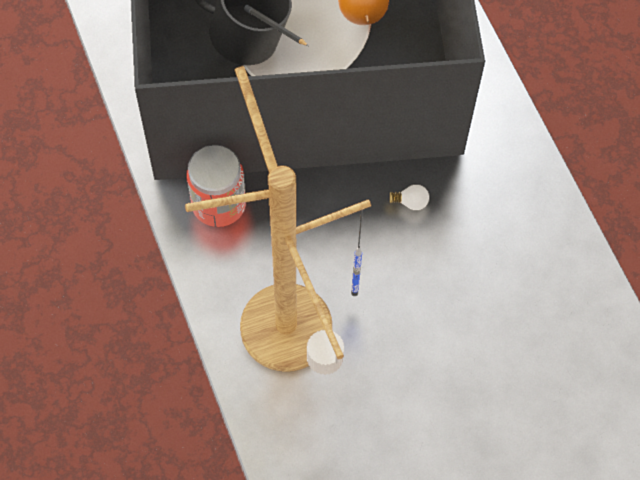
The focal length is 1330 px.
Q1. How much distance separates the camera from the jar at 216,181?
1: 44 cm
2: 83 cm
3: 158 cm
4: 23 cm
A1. 3: 158 cm

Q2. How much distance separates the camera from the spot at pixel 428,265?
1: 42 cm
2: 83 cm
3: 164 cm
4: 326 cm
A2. 3: 164 cm

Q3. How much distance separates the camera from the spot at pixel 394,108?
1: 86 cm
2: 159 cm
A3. 2: 159 cm

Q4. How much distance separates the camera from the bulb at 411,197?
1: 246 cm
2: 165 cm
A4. 2: 165 cm

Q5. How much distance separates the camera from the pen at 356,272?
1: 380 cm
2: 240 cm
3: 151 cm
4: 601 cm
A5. 3: 151 cm

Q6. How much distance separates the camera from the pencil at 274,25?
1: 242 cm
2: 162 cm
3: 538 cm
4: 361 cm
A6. 2: 162 cm

